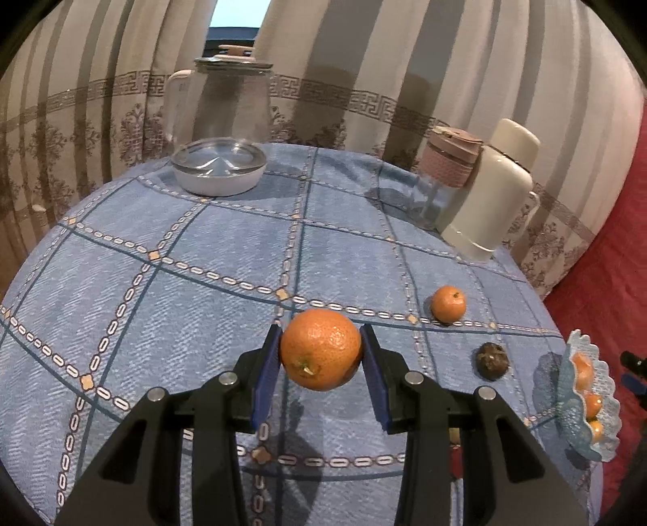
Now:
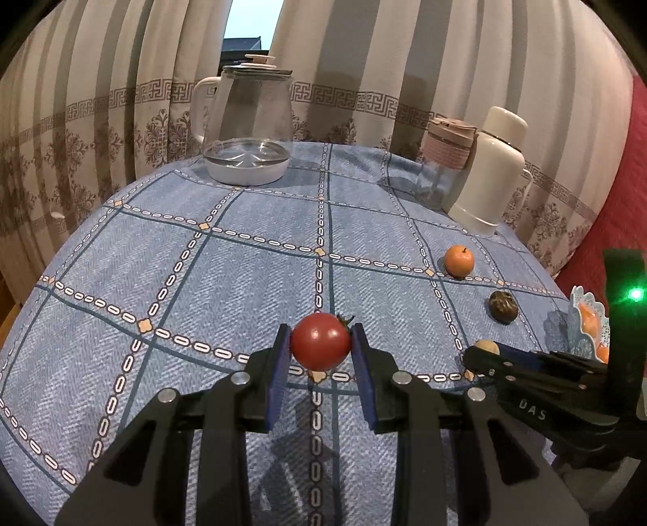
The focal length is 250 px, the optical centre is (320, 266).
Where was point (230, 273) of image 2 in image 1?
[175, 321]
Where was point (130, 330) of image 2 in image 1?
[73, 386]
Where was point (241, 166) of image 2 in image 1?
[209, 175]
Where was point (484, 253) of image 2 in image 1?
[478, 289]
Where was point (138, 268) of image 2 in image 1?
[83, 308]
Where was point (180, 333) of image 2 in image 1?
[120, 394]
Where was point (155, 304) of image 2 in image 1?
[96, 357]
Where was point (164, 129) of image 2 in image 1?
[139, 125]
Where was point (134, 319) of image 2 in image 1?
[77, 373]
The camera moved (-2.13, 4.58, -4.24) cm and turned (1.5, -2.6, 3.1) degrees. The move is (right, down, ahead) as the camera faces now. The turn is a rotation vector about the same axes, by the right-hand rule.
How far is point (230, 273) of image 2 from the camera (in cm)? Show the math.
Match in image 1: (175, 321)
Lens distortion: too large to triangulate
Estimated depth ≈ 20.6 cm
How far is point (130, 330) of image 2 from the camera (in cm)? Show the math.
Match in image 1: (73, 386)
Lens distortion: too large to triangulate
Estimated depth ≈ 13.7 cm
